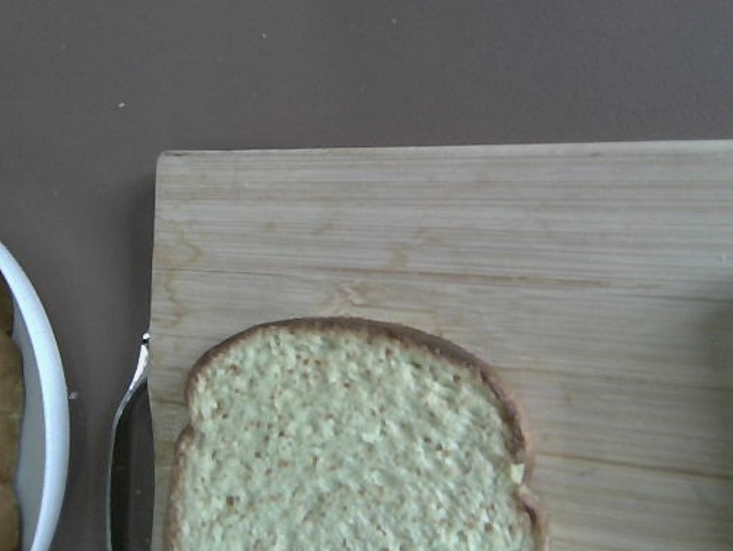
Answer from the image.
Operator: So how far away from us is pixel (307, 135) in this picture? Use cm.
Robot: 23.4
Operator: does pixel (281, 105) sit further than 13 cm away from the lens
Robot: Yes
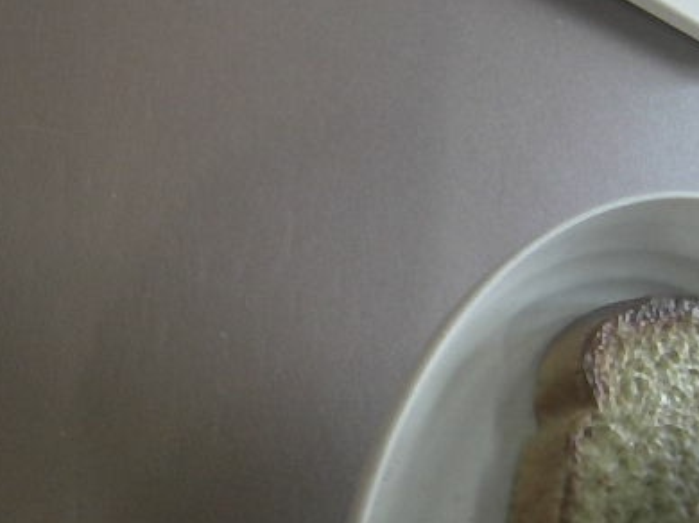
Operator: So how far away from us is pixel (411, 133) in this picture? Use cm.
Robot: 26.3
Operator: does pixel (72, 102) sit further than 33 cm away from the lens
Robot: No
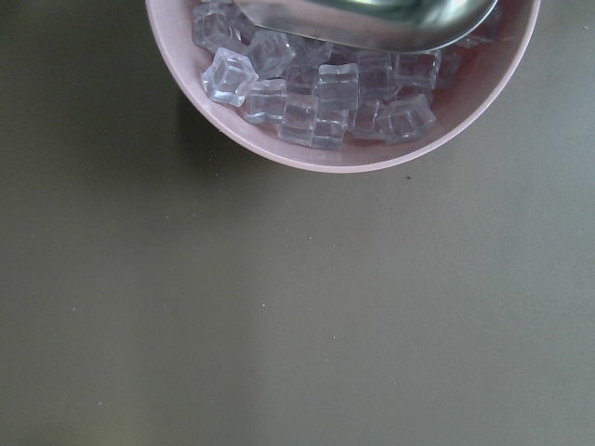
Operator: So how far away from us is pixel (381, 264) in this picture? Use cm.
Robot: 32.7
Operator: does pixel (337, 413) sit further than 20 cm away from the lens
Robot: Yes
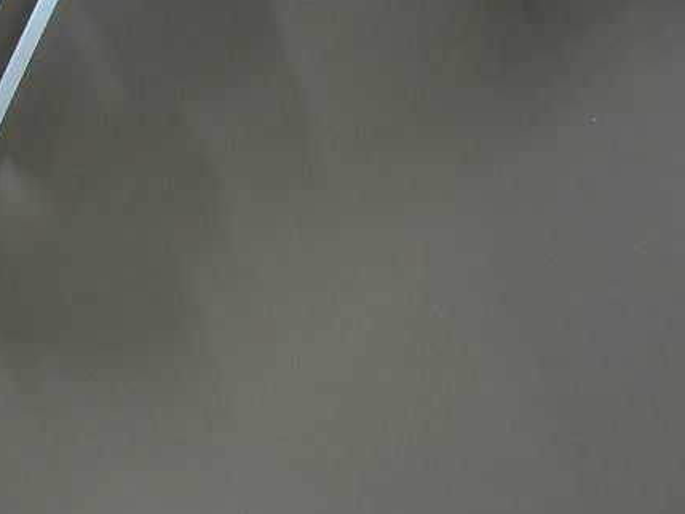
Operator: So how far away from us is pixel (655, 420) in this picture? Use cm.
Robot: 34.9
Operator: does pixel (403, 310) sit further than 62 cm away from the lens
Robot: No
